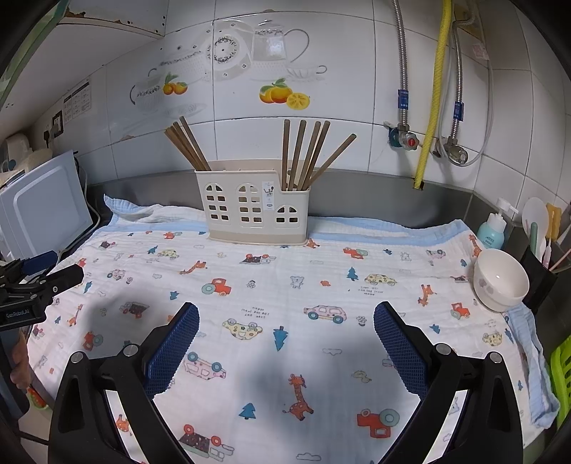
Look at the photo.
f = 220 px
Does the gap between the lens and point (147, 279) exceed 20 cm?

yes

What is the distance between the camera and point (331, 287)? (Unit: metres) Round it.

0.31 m

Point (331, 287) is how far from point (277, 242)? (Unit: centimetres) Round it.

14 cm

